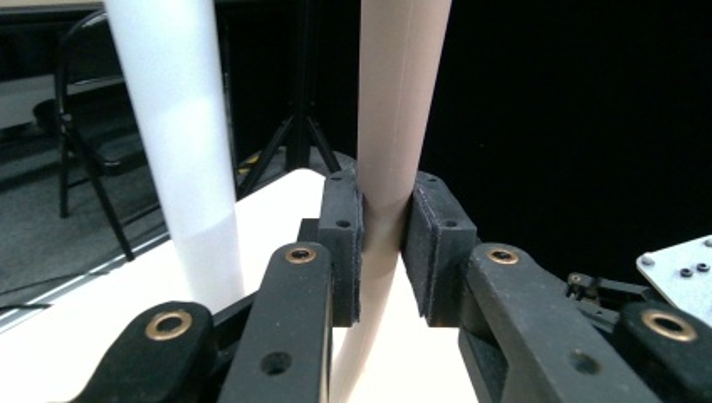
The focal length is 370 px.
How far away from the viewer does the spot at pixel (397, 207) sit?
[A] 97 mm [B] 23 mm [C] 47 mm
[A] 97 mm
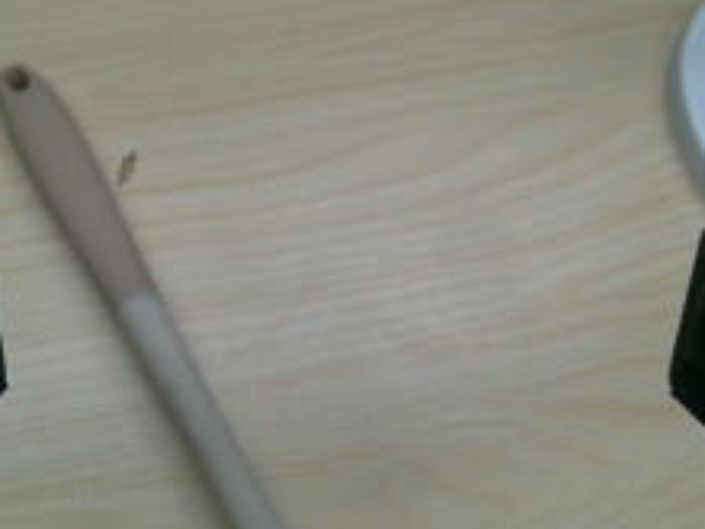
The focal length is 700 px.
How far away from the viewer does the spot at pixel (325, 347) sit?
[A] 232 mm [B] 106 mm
[A] 232 mm
